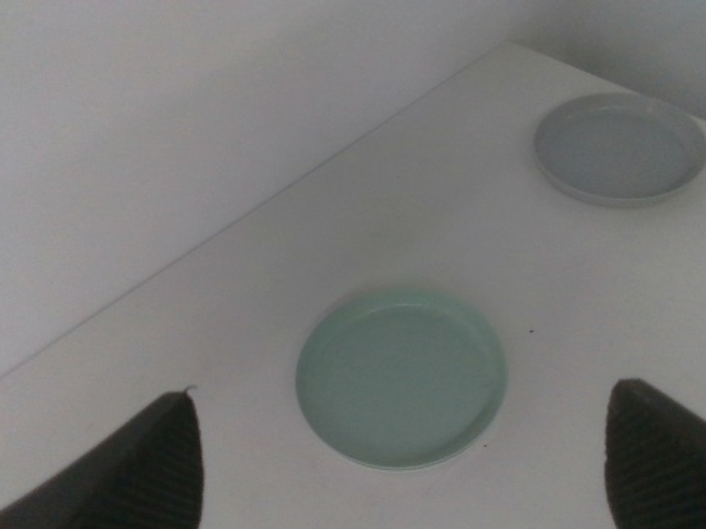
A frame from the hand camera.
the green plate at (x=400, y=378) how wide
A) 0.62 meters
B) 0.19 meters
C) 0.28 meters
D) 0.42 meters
B
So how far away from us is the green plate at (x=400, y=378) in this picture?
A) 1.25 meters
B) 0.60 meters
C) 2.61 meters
B
